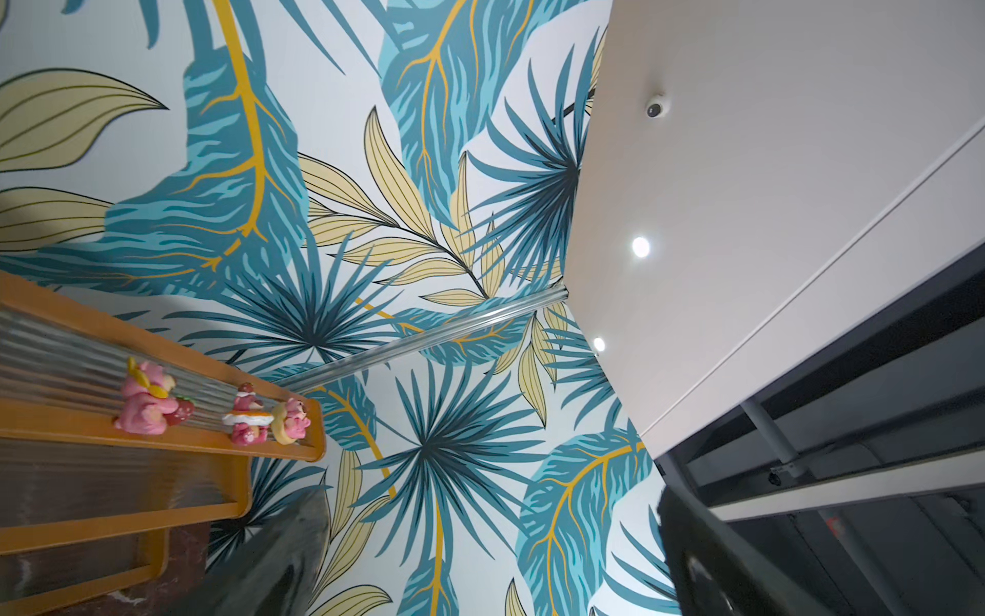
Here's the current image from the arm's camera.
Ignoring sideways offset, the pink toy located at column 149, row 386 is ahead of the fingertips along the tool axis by 17 centimeters.
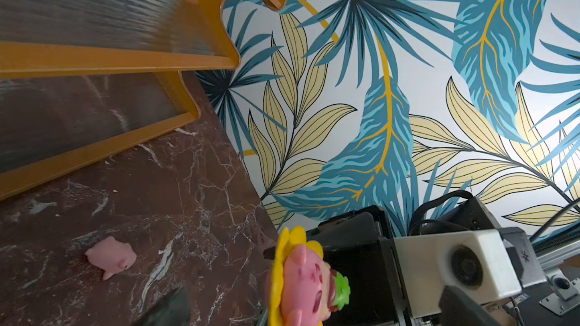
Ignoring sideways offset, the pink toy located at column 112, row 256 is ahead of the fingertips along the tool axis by 16 centimeters.
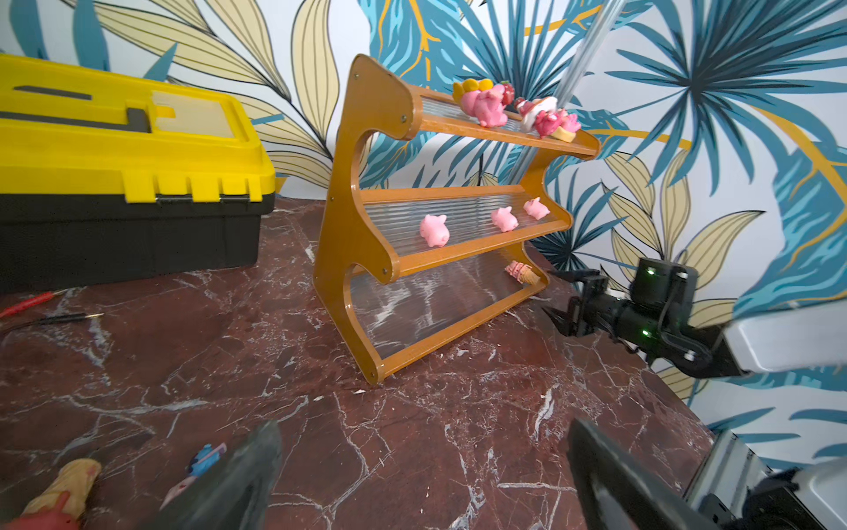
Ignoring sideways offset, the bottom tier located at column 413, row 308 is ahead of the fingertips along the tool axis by 37 centimeters.
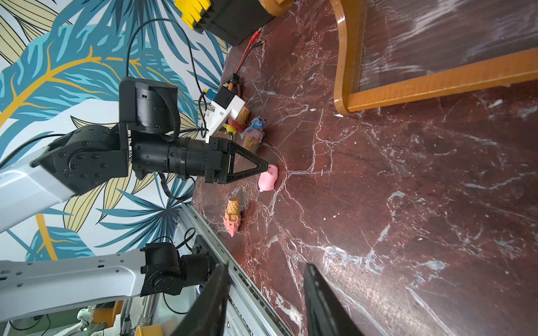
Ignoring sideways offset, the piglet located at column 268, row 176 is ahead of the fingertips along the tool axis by 23 centimeters.
